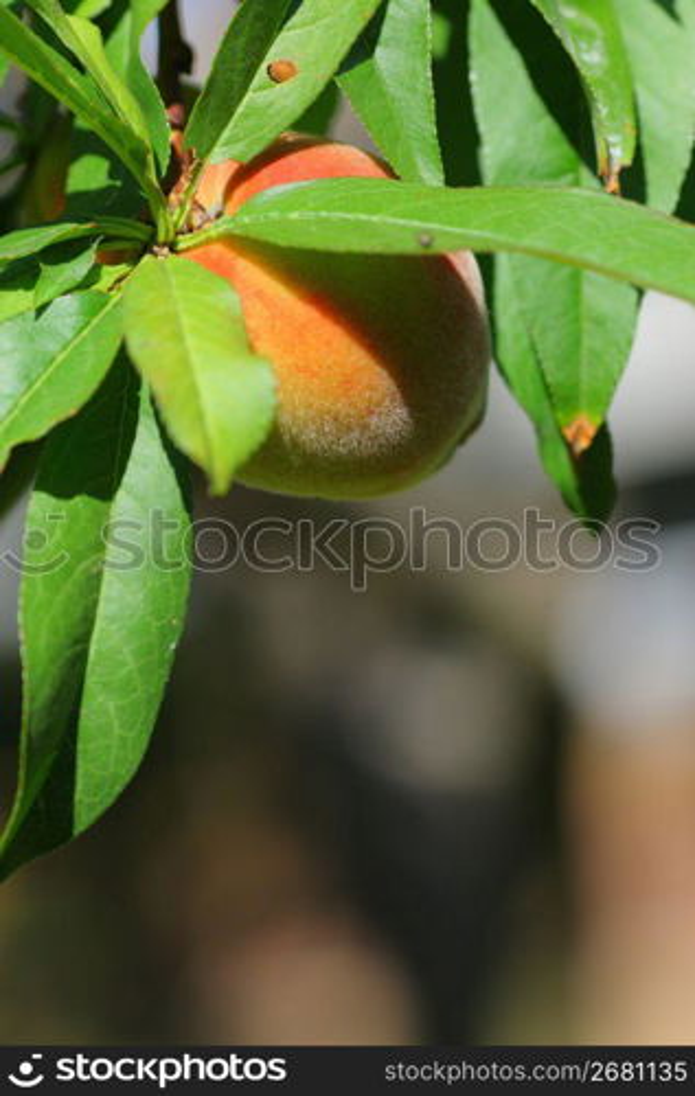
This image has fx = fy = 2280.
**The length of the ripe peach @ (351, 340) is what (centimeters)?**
about 6.1 cm

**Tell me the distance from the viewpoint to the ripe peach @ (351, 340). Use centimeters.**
about 38.0 cm

